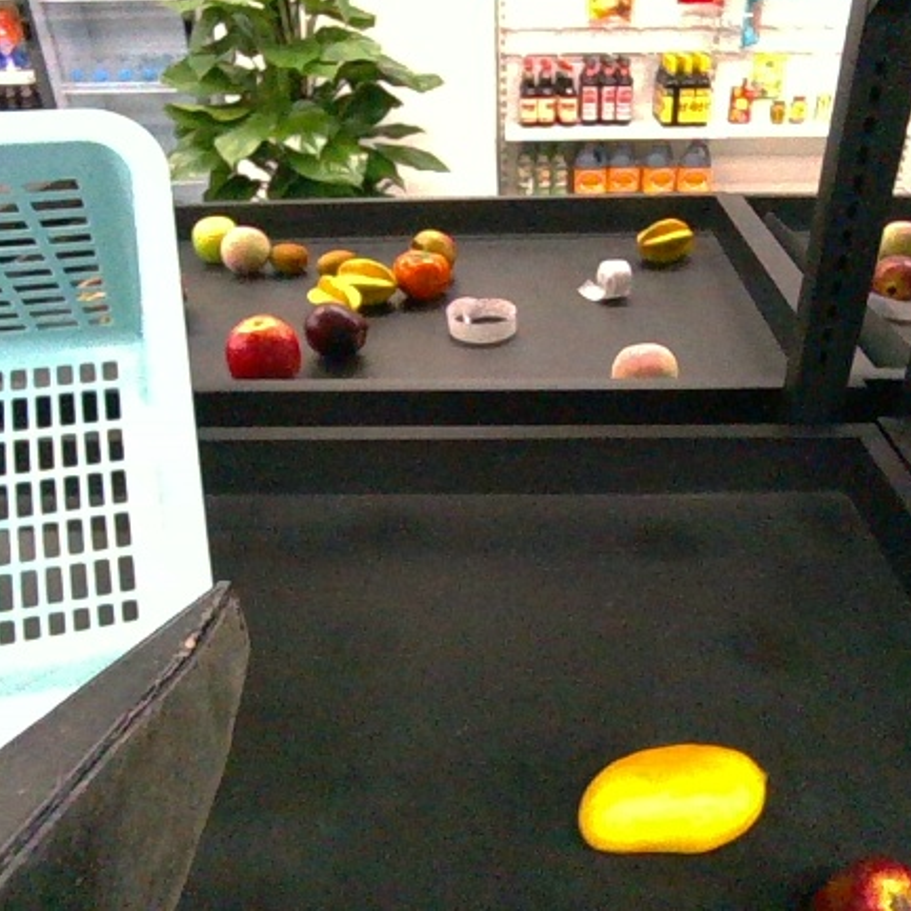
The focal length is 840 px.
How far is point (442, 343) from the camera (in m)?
1.165
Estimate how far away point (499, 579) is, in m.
0.758
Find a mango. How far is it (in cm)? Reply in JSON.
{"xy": [674, 800], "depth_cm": 52.5}
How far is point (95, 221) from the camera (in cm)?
43.0
